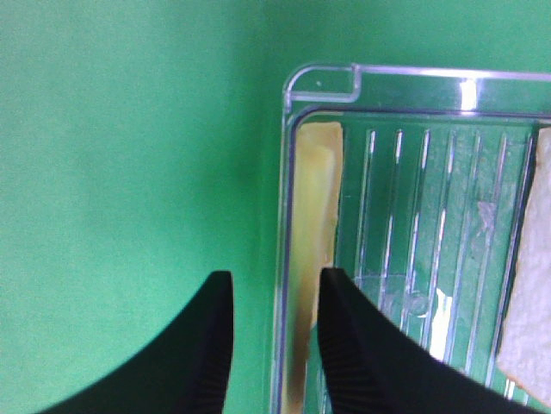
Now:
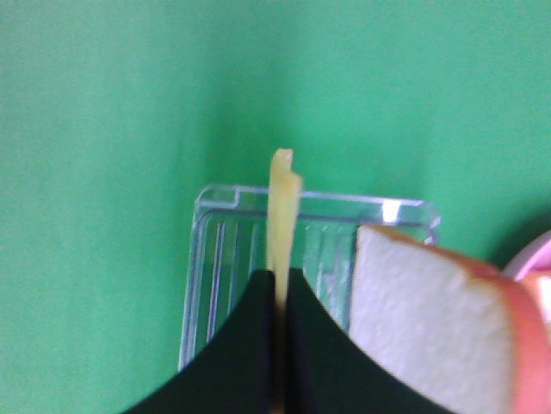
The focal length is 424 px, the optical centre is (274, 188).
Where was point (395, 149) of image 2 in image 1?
out of view
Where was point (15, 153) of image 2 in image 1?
out of view
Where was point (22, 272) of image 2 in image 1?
[37, 181]
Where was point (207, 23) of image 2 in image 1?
out of view
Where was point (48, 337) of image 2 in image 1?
[89, 271]
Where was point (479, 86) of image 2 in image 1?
out of view
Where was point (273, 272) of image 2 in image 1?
on the gripper
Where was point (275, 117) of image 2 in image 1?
out of view
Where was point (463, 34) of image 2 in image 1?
out of view
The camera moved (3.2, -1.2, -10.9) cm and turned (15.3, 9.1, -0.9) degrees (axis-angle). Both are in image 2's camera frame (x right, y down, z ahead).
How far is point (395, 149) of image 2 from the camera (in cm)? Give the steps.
Match in image 1: out of view, so can't triangulate
Depth by eye ≈ 31.2 cm
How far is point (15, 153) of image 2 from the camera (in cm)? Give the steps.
Match in image 1: out of view, so can't triangulate
Depth by eye ≈ 25.5 cm
